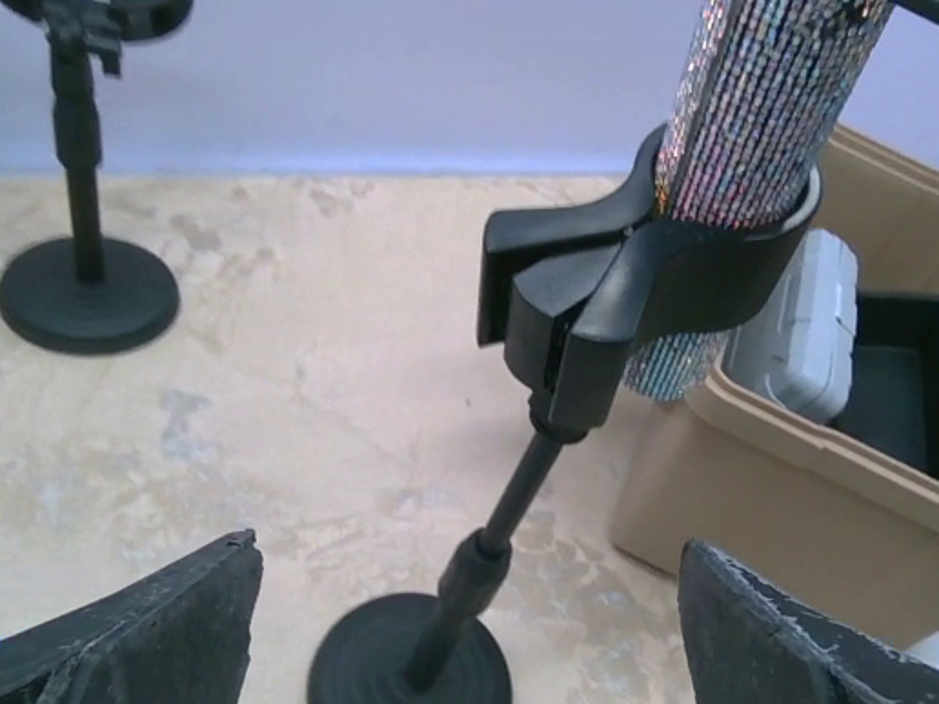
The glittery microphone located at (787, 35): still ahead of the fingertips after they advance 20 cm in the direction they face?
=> no
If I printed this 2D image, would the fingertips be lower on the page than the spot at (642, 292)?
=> Yes.
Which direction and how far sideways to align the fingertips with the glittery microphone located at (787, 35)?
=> Looks like 66 mm right.
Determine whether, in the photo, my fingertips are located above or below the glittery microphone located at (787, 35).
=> The fingertips appear below the glittery microphone located at (787, 35) in the photo.
